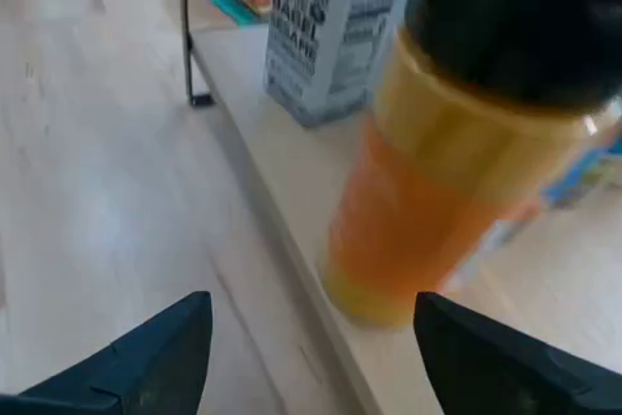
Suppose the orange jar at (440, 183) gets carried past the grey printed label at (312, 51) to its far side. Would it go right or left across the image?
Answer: Left.
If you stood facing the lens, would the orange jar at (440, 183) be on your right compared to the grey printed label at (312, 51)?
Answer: No.
